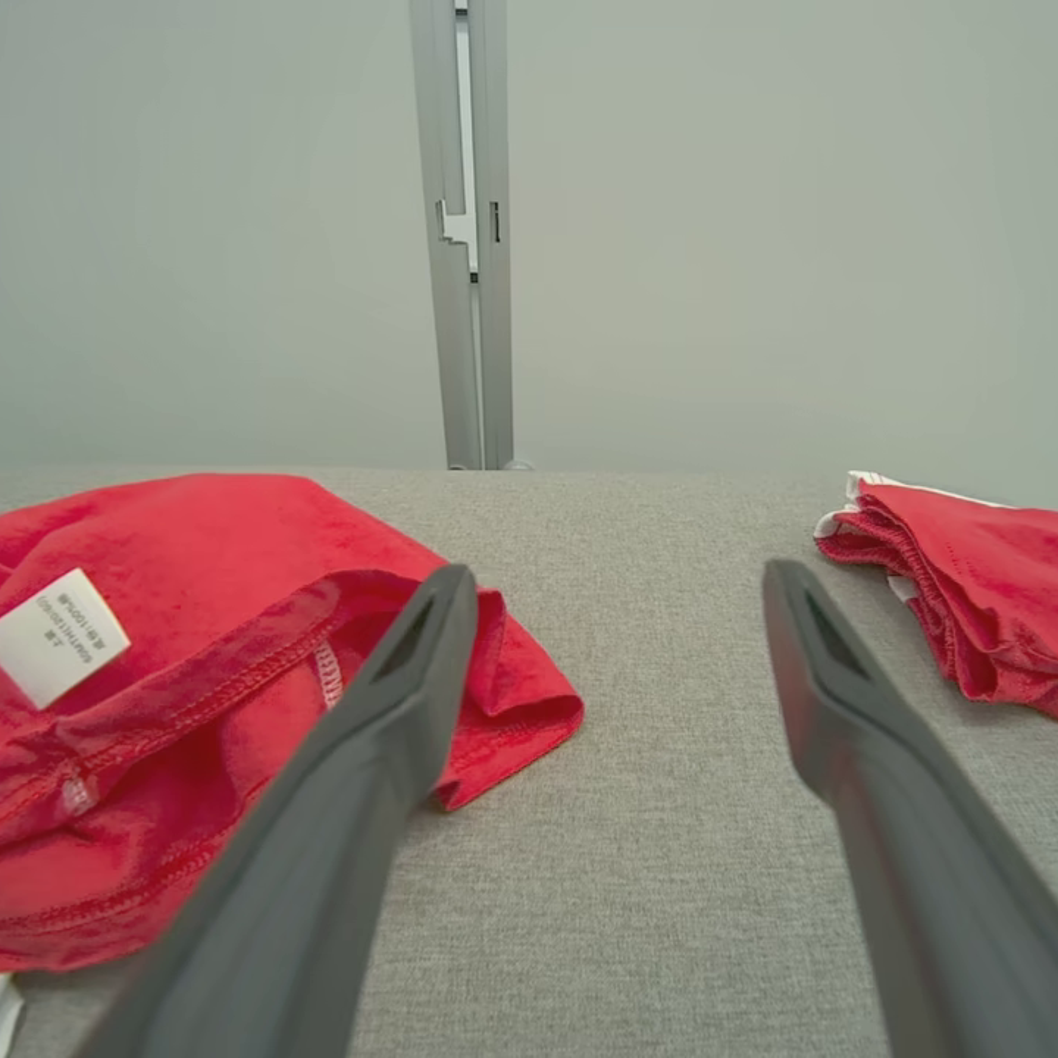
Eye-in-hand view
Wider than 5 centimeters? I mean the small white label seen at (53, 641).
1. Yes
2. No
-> 2. No
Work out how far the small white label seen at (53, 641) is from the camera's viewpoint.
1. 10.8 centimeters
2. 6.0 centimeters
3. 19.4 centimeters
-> 3. 19.4 centimeters
